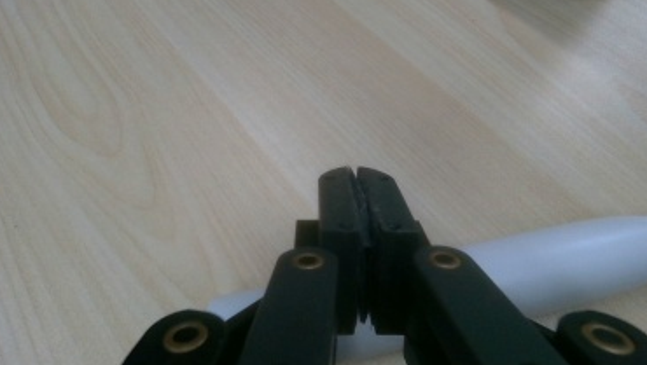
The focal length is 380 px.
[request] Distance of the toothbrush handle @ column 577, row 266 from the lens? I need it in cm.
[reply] 11.2 cm
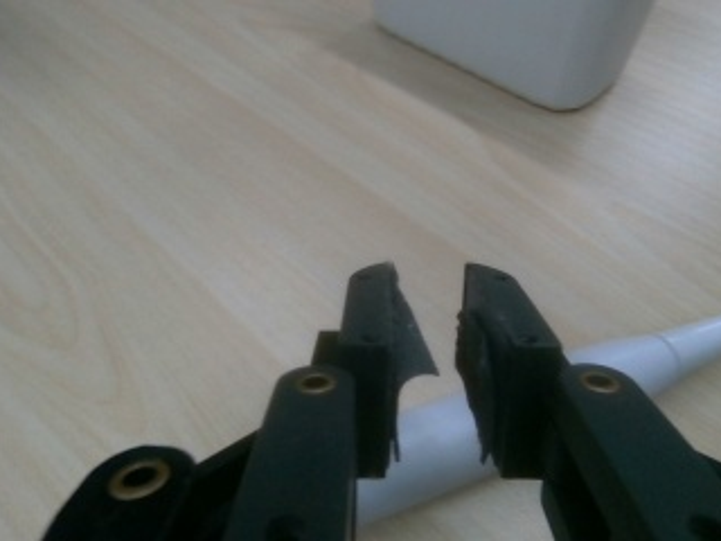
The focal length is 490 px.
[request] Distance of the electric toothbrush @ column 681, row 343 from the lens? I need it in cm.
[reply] 15.1 cm
